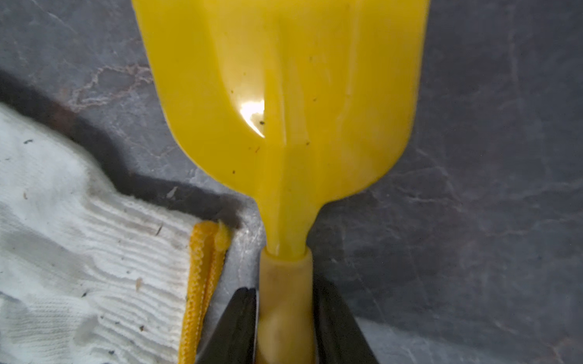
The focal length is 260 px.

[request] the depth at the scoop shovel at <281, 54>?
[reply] roughly 72 mm
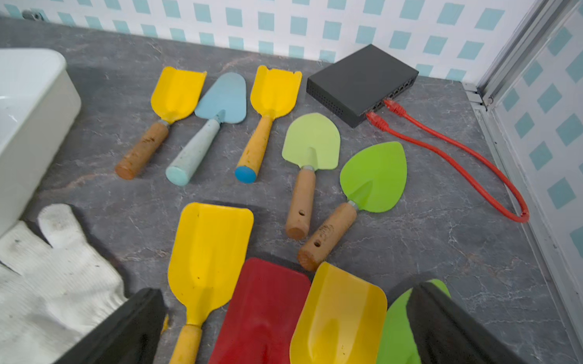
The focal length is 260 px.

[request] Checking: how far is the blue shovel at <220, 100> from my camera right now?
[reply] roughly 379 mm
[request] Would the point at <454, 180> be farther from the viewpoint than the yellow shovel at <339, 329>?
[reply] yes
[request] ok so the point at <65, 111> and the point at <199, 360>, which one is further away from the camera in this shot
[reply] the point at <65, 111>
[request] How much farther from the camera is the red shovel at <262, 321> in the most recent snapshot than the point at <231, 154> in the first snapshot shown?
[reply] 156 mm
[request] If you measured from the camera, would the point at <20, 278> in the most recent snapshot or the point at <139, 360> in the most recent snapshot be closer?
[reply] the point at <139, 360> in the most recent snapshot
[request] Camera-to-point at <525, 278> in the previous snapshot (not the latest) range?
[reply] roughly 87 mm
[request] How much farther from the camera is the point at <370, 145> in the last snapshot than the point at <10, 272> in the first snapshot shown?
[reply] 240 mm
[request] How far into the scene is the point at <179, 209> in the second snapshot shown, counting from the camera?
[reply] roughly 295 mm
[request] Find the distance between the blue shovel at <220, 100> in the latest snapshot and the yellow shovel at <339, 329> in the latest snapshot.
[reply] roughly 308 mm
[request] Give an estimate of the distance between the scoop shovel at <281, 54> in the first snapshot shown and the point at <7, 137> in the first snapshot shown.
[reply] roughly 120 mm
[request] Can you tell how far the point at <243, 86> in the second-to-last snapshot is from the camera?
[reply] roughly 78 mm
